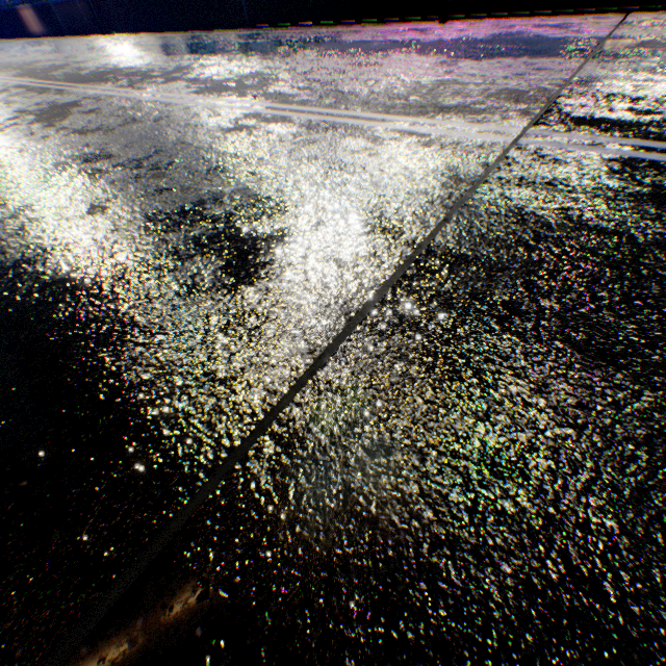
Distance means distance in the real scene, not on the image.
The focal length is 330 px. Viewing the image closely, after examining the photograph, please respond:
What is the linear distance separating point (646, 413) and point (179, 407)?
1.88 meters

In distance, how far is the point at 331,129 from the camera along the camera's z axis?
3752 mm

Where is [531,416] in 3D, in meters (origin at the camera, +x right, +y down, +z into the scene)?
(0.77, 0.33, 1.29)

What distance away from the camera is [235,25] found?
11695 millimetres

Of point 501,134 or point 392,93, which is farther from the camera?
point 392,93

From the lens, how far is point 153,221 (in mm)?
2703

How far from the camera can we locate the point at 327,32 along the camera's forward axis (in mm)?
9023

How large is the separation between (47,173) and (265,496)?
4.57 meters

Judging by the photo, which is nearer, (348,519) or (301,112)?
(348,519)

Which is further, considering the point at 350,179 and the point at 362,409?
the point at 350,179

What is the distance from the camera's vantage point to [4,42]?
20859 mm

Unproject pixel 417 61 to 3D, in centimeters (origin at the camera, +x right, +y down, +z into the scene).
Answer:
(142, -454, 558)

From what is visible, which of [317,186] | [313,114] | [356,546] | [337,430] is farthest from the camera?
[313,114]

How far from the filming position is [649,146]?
8.87ft

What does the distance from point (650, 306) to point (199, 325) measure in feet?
7.45

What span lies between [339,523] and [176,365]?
3.52ft

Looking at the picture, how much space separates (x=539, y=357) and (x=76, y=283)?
9.05ft

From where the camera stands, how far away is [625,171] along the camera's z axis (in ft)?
8.12

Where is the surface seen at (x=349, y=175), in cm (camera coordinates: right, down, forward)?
(14, -138, 291)

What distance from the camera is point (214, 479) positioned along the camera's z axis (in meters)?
1.32

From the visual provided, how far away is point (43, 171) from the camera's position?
380 cm

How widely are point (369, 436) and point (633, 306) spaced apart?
4.73 ft

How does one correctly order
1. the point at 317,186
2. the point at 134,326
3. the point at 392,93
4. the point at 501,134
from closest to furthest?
the point at 134,326, the point at 317,186, the point at 501,134, the point at 392,93
